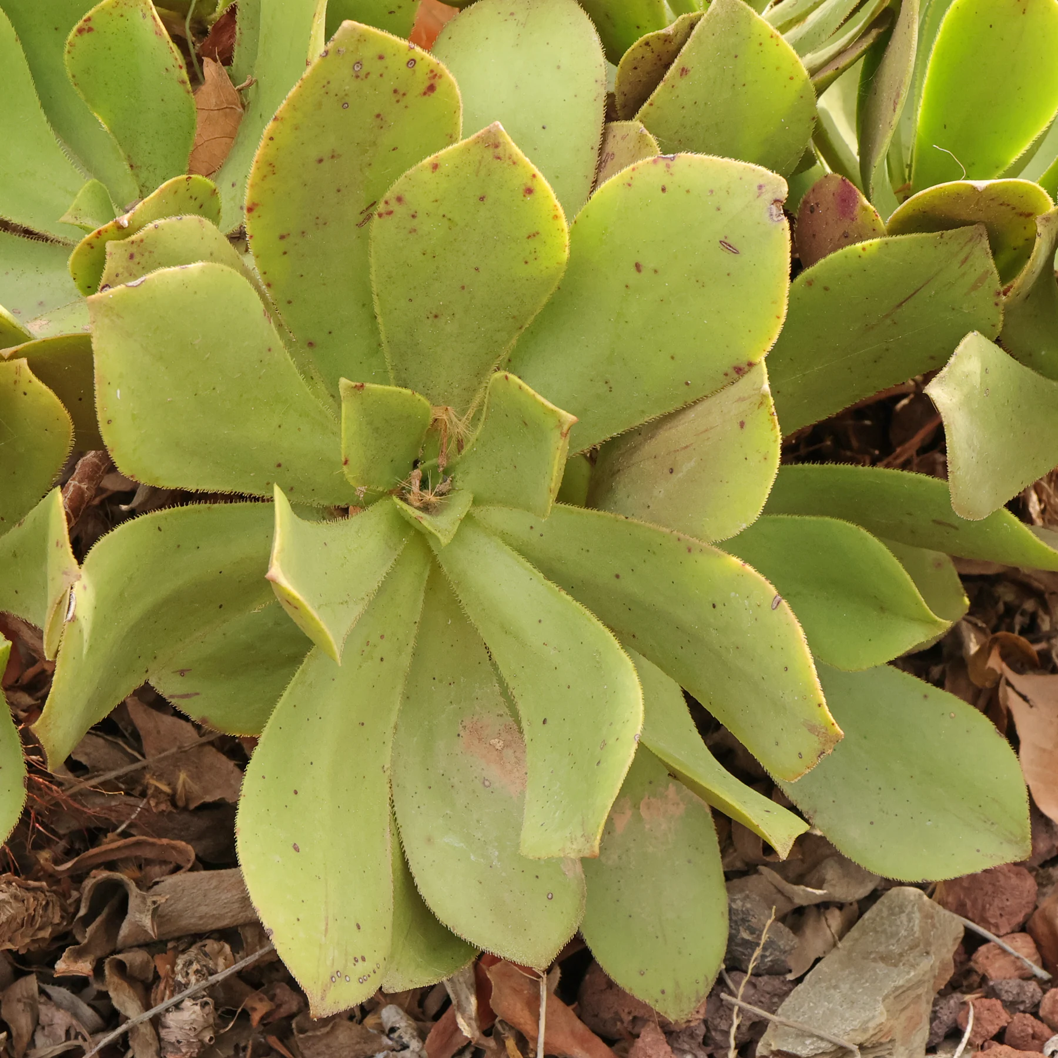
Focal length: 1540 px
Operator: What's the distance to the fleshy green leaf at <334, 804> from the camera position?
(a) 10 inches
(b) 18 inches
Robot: b
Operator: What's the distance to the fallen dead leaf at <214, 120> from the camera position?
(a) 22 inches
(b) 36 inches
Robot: a
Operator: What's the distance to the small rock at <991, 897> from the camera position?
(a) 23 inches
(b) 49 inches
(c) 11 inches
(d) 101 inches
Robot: a
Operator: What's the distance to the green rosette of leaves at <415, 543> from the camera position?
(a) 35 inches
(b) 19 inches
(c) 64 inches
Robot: b
